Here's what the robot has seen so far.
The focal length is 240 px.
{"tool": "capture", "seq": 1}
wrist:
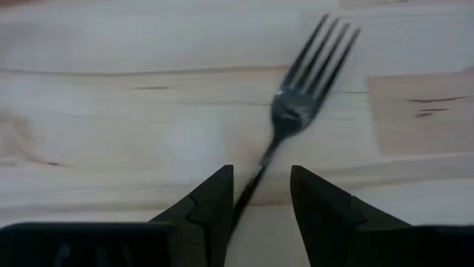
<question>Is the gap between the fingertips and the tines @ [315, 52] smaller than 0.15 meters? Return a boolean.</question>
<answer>True</answer>
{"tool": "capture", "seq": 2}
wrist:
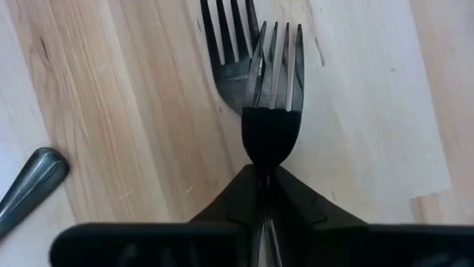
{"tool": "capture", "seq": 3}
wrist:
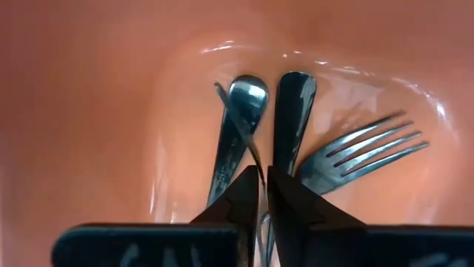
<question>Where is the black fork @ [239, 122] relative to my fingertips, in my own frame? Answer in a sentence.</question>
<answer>0.011 meters to the left, 0.019 meters up and 0.019 meters forward to get there.</answer>
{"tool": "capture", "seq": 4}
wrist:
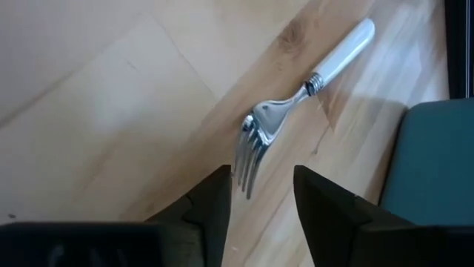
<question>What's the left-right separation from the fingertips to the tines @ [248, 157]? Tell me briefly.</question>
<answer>Maybe 0.006 meters to the left.</answer>
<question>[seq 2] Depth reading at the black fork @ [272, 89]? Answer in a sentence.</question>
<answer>It's roughly 0.095 meters from the lens.</answer>
